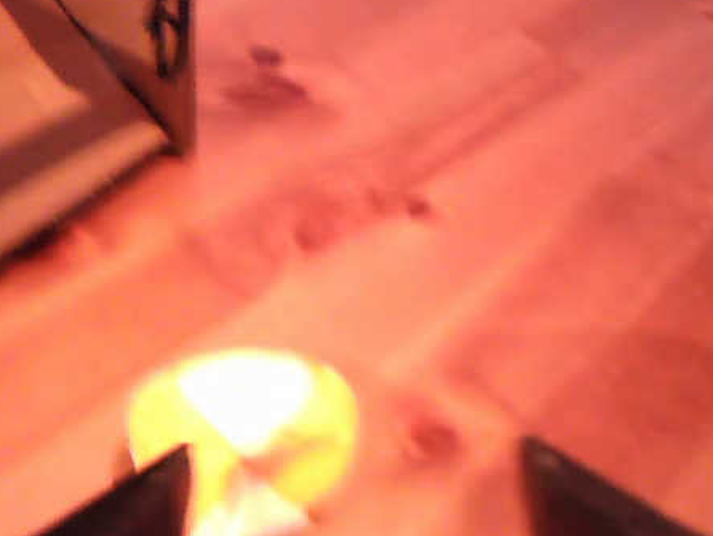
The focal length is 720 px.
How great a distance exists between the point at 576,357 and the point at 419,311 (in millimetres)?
58

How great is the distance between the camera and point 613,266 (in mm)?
299

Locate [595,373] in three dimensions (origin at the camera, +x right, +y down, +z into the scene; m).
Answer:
(0.085, 0.038, 0.260)

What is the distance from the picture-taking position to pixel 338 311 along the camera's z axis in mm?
260

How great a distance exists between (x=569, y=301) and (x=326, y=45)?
0.604 feet

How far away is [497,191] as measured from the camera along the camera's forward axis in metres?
0.32

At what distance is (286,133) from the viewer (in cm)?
32.3

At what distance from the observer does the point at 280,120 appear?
327 millimetres

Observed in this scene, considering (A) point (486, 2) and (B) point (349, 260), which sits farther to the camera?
(A) point (486, 2)

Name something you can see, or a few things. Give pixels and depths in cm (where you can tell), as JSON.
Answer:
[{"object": "footbag", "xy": [242, 448]}, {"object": "tabletop", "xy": [579, 231], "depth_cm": 31.0}]

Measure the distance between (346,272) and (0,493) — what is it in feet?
0.45

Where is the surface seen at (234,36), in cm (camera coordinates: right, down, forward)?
(-6.1, -11.6, 36.6)

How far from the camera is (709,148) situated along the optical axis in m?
0.37

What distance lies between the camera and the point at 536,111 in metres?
0.36

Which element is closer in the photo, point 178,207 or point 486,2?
point 178,207

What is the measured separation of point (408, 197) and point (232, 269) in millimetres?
86

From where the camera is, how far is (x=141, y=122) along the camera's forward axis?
0.28 m
